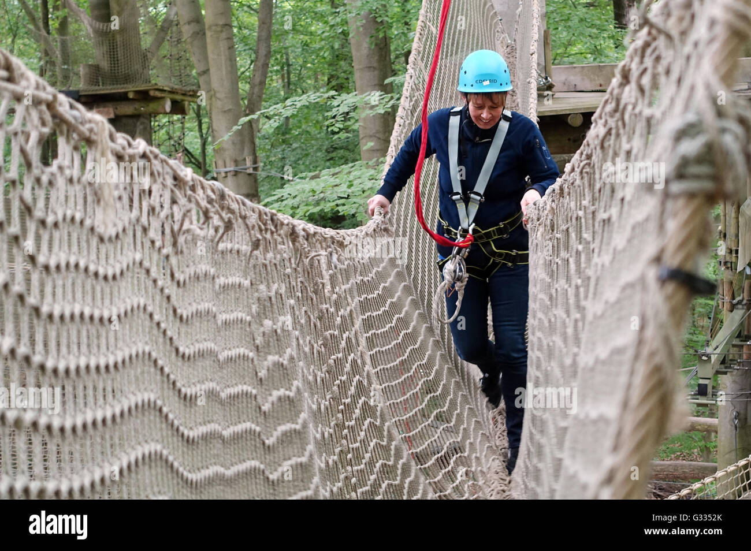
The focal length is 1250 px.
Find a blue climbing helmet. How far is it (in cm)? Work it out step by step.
Pixel: (484, 73)
Edges: (458, 74), (510, 72)
Size in the image = sqrt((510 - 458)^2 + (74 - 72)^2) = 52 px
True size: about 20.0 cm
Depth = focal length * true size / size in the image = 1250 * 20.0 / 52 = 480.8 cm
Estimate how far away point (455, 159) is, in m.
5.03
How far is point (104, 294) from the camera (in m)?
3.24
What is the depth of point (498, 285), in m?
5.09
